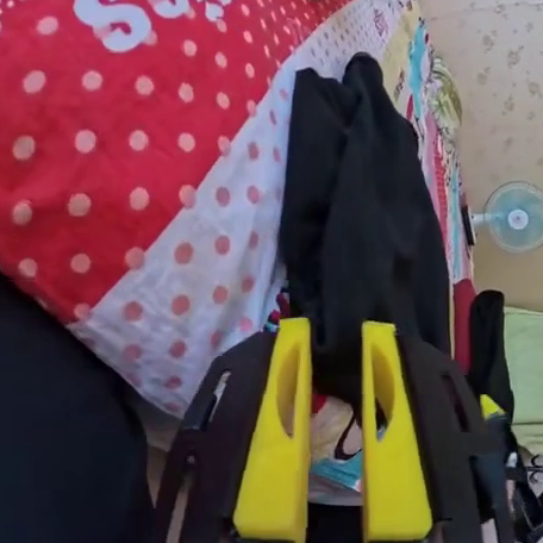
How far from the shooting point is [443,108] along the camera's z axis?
1285 mm

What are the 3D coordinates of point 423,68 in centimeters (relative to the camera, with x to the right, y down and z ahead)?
(56.3, -85.6, 116.4)

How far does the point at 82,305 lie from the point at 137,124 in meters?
0.082

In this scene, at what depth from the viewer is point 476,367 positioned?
0.638 metres

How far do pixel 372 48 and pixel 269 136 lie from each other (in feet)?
1.410

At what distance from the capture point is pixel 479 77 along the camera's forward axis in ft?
4.722

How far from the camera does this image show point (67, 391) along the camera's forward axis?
140mm

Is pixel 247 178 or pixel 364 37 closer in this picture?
pixel 247 178

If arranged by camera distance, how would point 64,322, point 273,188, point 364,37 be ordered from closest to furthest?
point 64,322 < point 273,188 < point 364,37

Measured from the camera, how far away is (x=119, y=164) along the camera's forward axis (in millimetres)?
134

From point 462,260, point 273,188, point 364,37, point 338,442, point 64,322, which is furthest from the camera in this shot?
point 462,260

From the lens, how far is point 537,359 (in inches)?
82.92

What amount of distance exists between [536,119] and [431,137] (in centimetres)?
100.8

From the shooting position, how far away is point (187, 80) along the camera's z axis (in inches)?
6.04

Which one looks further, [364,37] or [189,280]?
[364,37]

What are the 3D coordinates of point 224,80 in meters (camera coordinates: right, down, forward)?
(-0.029, -0.105, 0.174)

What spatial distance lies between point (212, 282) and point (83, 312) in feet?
0.214

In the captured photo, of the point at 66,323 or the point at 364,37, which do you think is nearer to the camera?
the point at 66,323

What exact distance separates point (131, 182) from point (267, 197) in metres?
0.086

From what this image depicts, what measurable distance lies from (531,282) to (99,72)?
10.036 ft

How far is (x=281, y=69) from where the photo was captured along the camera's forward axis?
0.742 feet

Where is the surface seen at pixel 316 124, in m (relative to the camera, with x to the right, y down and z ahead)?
(0.028, -0.105, 0.229)

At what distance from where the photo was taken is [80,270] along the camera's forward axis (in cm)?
13.7
